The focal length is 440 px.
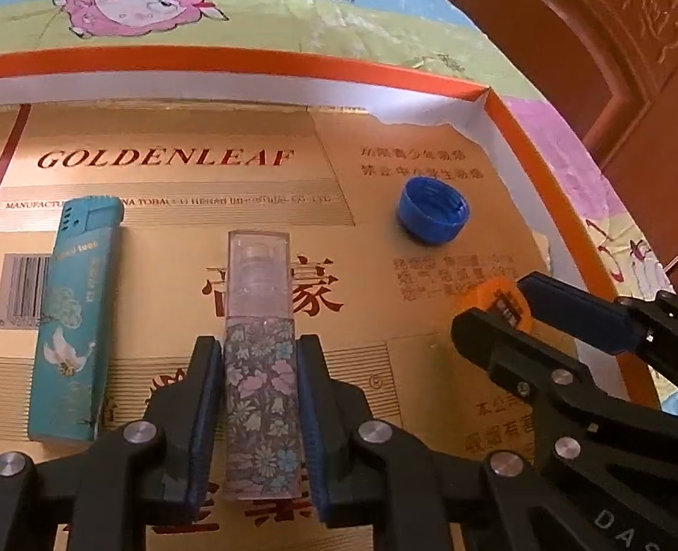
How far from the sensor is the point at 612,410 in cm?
9.6

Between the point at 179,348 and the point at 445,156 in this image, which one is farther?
the point at 445,156

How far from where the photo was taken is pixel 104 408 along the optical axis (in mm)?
112

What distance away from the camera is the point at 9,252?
0.394 ft

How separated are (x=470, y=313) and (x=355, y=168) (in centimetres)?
9.0

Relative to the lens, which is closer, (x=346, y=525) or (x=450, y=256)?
(x=346, y=525)

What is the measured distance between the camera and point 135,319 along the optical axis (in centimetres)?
12.9

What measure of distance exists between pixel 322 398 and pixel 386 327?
6.7 centimetres

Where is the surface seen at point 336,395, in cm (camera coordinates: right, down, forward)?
(0.0, 2.8, 9.8)

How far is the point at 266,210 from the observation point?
167mm

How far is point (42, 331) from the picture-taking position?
0.106 metres

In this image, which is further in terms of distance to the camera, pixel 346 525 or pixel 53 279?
pixel 53 279

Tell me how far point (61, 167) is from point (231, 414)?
4.98 inches

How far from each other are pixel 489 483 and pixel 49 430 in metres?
0.108

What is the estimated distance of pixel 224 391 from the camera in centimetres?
11.1

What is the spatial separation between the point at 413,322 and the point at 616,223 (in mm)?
221

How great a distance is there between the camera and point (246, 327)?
0.393 ft

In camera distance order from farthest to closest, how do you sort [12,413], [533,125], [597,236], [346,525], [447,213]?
[533,125] > [597,236] > [447,213] > [12,413] > [346,525]

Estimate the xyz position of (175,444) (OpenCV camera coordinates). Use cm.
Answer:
(-3.1, 3.4, 7.8)

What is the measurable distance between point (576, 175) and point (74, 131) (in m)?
0.331

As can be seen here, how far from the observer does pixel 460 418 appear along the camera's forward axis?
0.150 meters

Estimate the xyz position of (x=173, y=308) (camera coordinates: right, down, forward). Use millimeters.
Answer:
(-54, 12, 135)

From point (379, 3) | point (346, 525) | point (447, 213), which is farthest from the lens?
point (379, 3)
